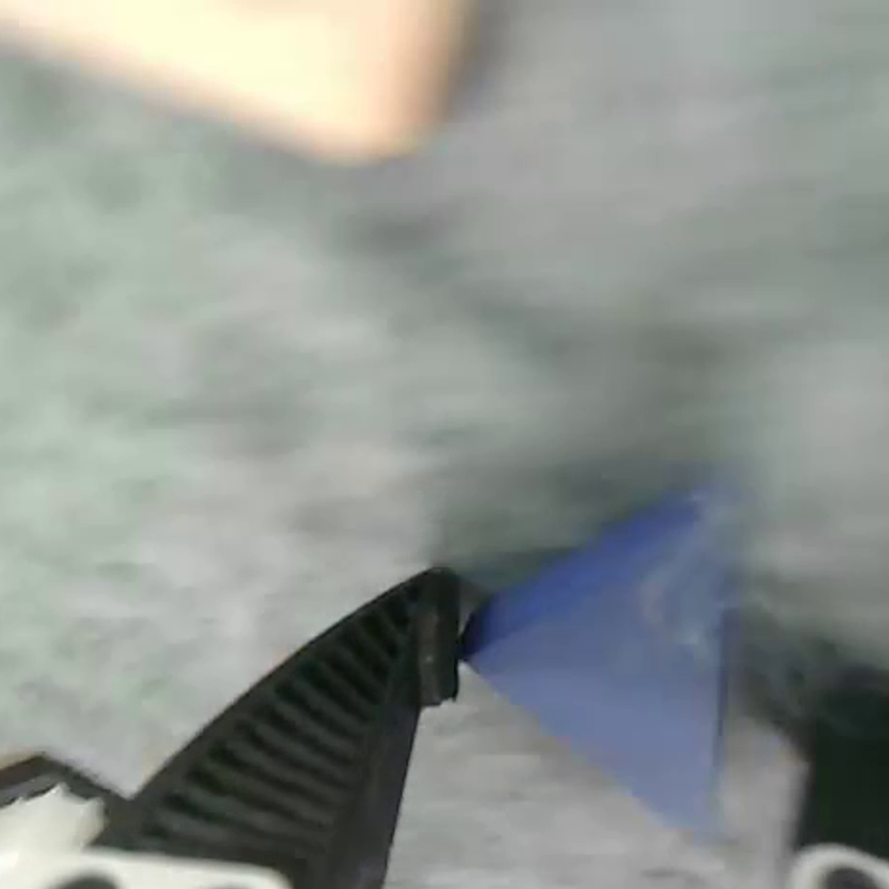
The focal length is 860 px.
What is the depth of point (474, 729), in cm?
13.5
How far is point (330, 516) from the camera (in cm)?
11.0
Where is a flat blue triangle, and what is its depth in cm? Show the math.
Position in the image: (635, 671)
Opposite edges: (464, 651), (724, 663)
Apparent span = √((724 − 464)² + (663 − 651)²) = 260 px
True span ≈ 3.4 cm
Distance from the camera = focal length × true span / apparent span = 860 × 3.4 / 260 = 11.2 cm
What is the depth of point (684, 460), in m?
0.092
